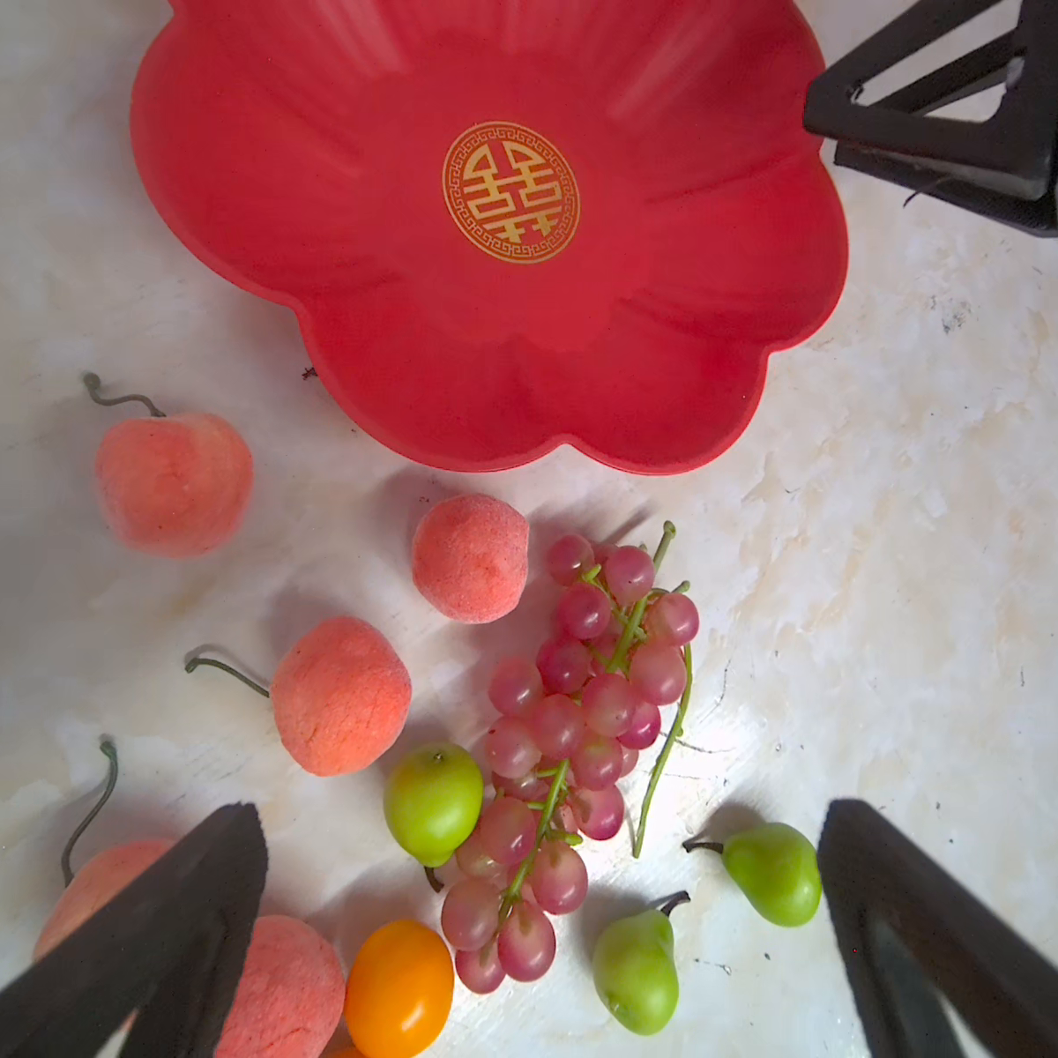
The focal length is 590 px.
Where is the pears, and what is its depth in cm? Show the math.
Location: (775, 871)
Edge pixels: (740, 890), (794, 828)
Span in the image = sqrt((794 - 740)^2 + (890 - 828)^2) = 82 px
True span ≈ 3.0 cm
Depth = focal length * true span / span in the image = 590 * 3.0 / 82 = 21.6 cm
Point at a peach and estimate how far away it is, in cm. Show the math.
Location: (340, 697)
Edge pixels: (296, 644), (383, 753)
Span in the image = sqrt((383 - 296)^2 + (753 - 644)^2) = 139 px
True span ≈ 3.9 cm
Depth = focal length * true span / span in the image = 590 * 3.9 / 139 = 16.6 cm
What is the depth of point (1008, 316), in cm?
33.2
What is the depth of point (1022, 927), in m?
0.277
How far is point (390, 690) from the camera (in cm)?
17.6
